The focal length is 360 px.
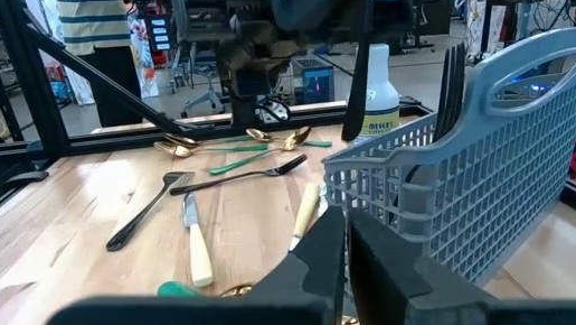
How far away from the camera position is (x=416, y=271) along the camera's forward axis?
6.6 centimetres

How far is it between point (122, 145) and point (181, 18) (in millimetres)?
581

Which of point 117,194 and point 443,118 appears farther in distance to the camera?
point 117,194

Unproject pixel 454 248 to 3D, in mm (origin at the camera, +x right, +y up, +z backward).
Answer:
(107, -55, -226)

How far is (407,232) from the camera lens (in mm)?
206

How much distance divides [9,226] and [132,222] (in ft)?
0.551

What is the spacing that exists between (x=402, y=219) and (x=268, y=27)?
0.153m

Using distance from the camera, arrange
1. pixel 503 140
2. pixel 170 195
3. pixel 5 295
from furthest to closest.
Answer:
1. pixel 170 195
2. pixel 5 295
3. pixel 503 140

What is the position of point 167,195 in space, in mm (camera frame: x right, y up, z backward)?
(-172, -47, -533)

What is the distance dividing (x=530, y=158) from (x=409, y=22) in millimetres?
144

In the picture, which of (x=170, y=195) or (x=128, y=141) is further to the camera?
(x=128, y=141)

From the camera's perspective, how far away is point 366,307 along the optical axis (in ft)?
0.267

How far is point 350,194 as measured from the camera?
0.756 ft

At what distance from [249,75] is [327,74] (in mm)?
2438

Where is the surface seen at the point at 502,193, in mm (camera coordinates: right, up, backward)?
(155, -22, -252)

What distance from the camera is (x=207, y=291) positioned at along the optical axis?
341 mm

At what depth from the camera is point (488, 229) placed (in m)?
0.257

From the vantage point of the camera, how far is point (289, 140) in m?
0.655

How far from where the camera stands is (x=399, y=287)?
2.39 inches

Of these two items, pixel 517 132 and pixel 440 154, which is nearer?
pixel 440 154

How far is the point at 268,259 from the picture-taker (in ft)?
1.229

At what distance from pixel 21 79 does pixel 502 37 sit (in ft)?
13.881

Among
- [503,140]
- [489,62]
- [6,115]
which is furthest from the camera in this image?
[6,115]
